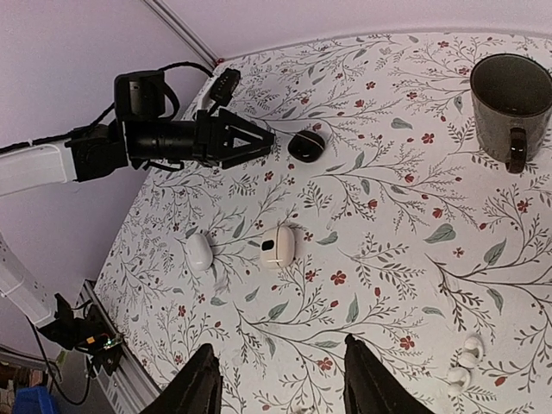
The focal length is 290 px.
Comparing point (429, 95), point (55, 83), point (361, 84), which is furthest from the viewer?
point (55, 83)

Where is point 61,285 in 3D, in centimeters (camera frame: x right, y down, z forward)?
(-56.8, 21.3, 61.1)

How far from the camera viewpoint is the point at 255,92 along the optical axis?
576mm

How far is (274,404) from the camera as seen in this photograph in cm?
28.0

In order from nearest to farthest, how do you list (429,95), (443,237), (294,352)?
(443,237), (294,352), (429,95)

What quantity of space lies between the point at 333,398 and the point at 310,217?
21.6cm

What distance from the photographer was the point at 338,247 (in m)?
0.33

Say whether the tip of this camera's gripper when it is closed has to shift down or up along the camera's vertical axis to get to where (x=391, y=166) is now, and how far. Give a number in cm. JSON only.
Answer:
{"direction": "up", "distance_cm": 9.9}

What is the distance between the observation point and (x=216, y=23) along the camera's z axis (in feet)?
2.13

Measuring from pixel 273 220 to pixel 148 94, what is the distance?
9.23 inches

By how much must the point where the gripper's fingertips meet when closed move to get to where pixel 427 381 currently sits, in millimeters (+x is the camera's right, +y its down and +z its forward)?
(138, 111, 121)

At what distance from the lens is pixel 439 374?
21.1cm

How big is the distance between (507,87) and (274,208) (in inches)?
13.15

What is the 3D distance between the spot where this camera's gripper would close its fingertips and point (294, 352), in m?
0.23

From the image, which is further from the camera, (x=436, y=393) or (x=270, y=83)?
(x=270, y=83)

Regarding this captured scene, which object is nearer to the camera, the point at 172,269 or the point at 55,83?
the point at 172,269

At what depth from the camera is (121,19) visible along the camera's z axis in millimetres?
588

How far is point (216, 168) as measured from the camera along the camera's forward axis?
1.730ft

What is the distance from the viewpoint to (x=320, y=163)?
1.310 feet

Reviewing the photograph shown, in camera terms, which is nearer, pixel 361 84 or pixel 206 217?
pixel 361 84

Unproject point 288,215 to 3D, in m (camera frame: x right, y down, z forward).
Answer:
(0.015, 0.013, 0.390)

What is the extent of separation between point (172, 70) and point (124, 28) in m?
0.19

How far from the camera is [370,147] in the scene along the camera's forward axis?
0.36 meters

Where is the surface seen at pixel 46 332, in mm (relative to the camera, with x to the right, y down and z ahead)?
(-415, 229, 380)

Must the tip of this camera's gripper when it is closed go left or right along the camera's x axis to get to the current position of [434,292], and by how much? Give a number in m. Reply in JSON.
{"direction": "right", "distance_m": 0.151}

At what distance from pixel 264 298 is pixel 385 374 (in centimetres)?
29.8

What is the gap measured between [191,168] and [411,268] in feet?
1.50
